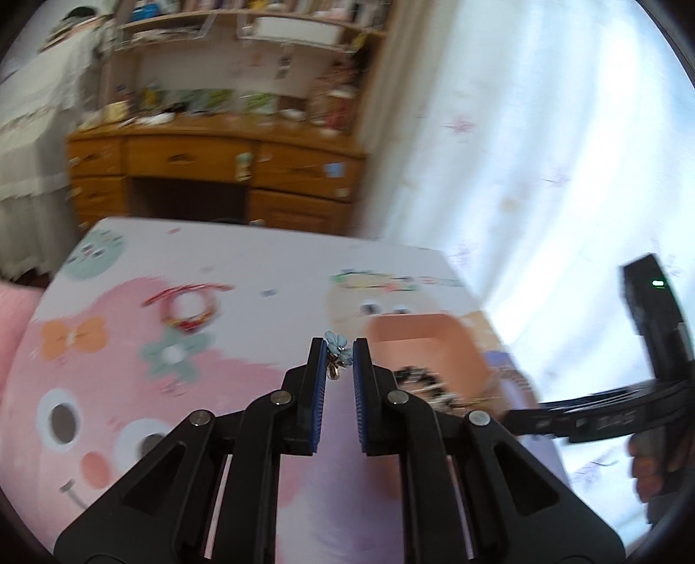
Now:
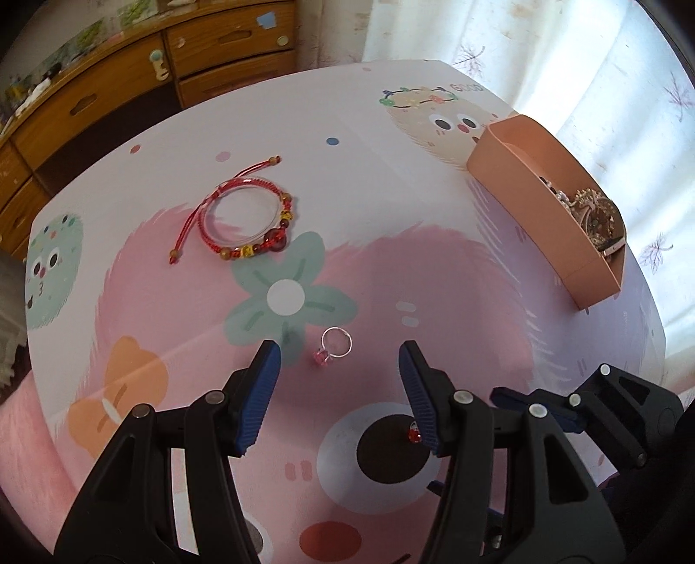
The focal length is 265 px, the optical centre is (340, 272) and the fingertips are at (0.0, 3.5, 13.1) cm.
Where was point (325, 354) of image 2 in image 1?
[168, 389]
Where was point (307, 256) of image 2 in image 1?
[198, 344]
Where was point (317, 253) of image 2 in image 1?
[203, 346]
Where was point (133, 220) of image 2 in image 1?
[143, 271]
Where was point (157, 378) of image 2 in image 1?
[99, 344]
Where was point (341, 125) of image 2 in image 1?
[288, 284]
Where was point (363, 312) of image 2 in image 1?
[200, 385]
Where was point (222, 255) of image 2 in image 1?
[162, 316]
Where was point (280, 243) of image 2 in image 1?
[189, 330]
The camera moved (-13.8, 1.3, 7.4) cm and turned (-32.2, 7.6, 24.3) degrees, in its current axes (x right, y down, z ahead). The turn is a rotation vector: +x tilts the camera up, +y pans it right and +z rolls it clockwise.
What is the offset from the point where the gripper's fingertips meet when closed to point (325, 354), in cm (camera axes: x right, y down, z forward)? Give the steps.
Match in image 1: (168, 389)
Lens distortion: too large to triangulate
Depth by eye ≈ 13.6 cm
Right of the camera ≈ -0.8 cm
Down from the camera ≈ 4.4 cm
From the fingertips = (right, down, depth) − fingertips = (-0.8, 4.4, 13.6) − (0.0, 3.5, 13.1) = (-0.8, 0.9, 0.5) cm
Between the fingers? maybe
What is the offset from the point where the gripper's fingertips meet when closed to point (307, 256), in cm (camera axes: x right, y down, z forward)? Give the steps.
Match in image 1: (198, 344)
Lens distortion: too large to triangulate
Depth by eye ≈ 15.8 cm
Right of the camera = (x − centre x) × depth / focal length = (307 − 340) × 15.8 / 265 = -2.0 cm
Down from the camera = (y − centre y) × depth / focal length = (256 − 272) × 15.8 / 265 = -1.0 cm
From the fingertips = (right, down, depth) − fingertips = (-2.0, -1.0, 15.8) − (0.0, 3.5, 13.1) = (-2.0, -4.5, 2.7) cm
Between the fingers? no
